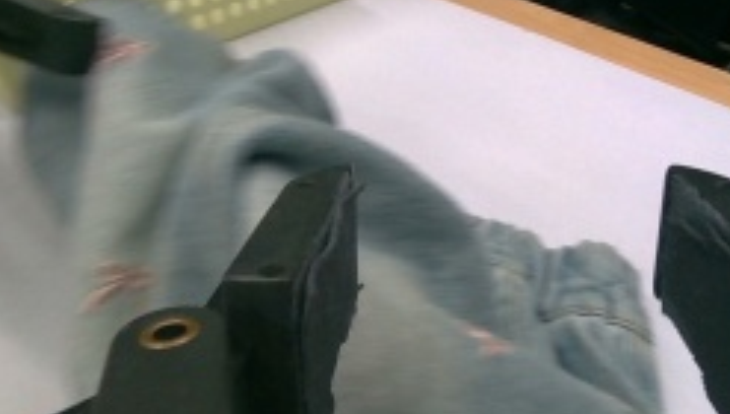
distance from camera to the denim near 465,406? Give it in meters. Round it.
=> It's 0.18 m away.
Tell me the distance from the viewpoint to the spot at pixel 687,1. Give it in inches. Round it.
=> It's roughly 66 in from the lens.
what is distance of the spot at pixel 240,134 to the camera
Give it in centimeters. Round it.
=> About 19 cm.
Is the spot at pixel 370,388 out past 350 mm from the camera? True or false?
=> False.
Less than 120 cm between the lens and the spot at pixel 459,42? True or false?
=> True.
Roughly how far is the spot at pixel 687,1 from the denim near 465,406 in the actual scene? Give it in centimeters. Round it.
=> They're about 184 cm apart.
